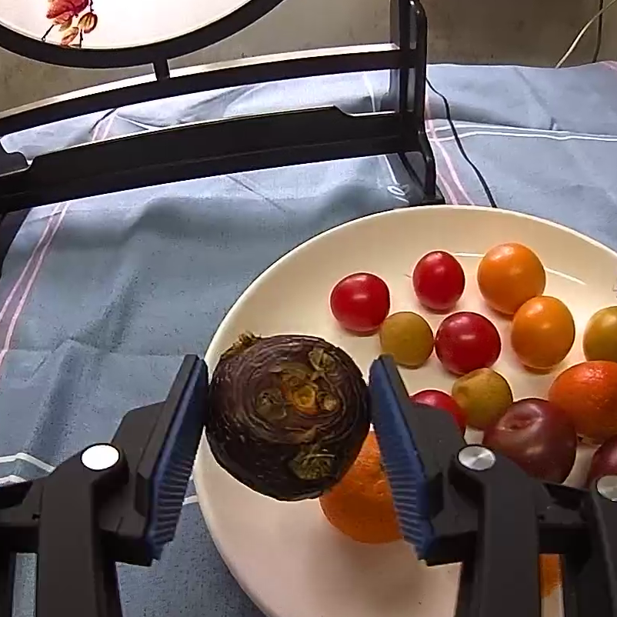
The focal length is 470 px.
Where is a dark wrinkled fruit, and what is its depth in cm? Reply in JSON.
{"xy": [286, 428], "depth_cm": 10.3}
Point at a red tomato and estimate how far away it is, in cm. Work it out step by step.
Location: (359, 296)
Opposite edges: (360, 273), (360, 333)
Apparent span = 333 - 273 = 60 px
Physical span ≈ 3.0 cm
Depth = focal length · physical span / apparent span = 470 · 3.0 / 60 = 23.5 cm
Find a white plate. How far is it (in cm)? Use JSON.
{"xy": [368, 608], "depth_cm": 13.7}
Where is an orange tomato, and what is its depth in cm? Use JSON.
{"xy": [508, 271], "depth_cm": 22.9}
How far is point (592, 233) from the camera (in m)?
0.292
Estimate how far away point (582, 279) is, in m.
0.237
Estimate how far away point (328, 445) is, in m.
0.103
